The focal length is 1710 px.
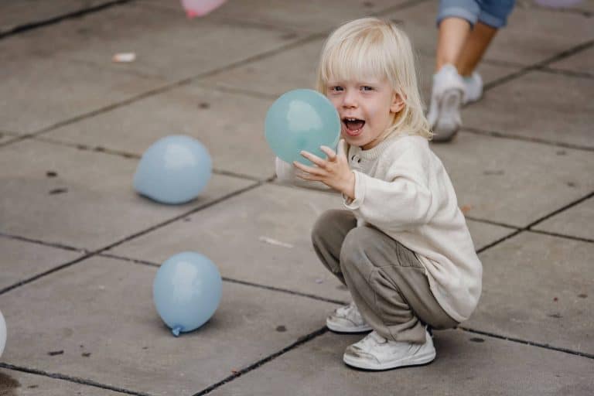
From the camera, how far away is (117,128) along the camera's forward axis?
9.76 meters

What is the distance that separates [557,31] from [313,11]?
2.03m

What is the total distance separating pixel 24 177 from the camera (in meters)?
8.67

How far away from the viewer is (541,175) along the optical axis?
878cm

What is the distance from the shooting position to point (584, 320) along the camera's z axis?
6.43 meters

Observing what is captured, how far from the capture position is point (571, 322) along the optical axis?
6.40m

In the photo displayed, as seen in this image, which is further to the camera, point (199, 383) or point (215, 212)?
point (215, 212)

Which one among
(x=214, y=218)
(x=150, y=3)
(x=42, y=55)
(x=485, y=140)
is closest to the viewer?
(x=214, y=218)

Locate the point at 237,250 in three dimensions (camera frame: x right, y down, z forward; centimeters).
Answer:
(-26, 23, 744)

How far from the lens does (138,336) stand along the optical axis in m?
6.25

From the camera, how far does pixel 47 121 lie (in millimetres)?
9878

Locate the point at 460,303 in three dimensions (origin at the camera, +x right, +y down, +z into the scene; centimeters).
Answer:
(56, 36, 580)

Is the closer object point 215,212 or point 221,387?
point 221,387

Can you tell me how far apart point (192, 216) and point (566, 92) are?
3644 millimetres

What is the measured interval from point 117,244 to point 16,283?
0.71 meters

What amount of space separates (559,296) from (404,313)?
1109mm

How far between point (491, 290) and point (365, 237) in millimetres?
1237

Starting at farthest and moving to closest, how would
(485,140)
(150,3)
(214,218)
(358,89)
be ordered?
(150,3)
(485,140)
(214,218)
(358,89)

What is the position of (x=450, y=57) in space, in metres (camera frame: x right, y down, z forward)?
(0.84, -0.77, 9.33)

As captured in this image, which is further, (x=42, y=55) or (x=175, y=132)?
(x=42, y=55)

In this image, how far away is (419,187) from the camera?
5423mm

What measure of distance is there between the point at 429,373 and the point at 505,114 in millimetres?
4549

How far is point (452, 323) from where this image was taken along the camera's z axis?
19.5ft
